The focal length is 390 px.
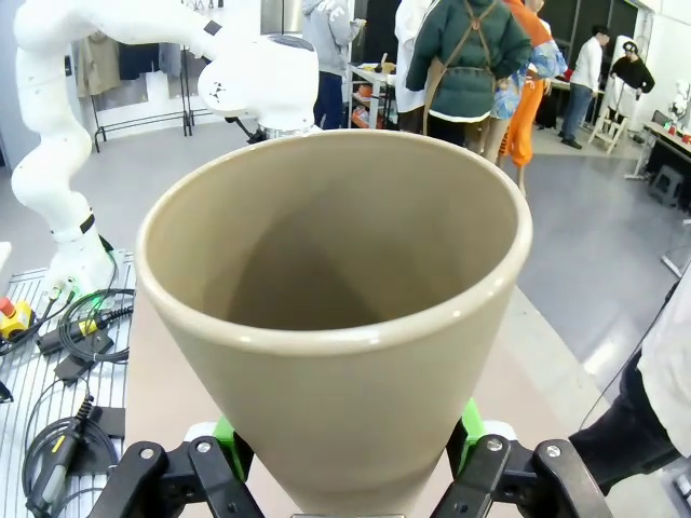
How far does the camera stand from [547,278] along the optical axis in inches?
84.27

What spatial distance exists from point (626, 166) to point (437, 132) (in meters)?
3.78

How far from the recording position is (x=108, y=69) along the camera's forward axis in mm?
2805

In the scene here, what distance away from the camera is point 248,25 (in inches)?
123.52

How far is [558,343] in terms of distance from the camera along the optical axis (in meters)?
1.75

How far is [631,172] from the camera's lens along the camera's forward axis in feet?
12.61

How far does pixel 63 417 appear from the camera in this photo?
0.57 meters

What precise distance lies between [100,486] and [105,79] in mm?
3668

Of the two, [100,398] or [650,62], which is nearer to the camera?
[100,398]

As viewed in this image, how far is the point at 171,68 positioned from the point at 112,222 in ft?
5.86

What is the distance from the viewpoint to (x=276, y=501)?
40.0 centimetres

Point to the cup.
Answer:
(335,324)

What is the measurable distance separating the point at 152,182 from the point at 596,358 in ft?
10.25

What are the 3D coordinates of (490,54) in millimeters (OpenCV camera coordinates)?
(716, -1081, 1645)

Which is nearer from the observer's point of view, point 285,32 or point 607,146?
point 285,32

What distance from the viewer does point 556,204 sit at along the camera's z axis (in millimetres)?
2893

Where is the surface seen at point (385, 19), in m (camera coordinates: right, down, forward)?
(0.399, -2.566, 3.396)

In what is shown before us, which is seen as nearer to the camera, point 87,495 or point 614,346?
point 87,495
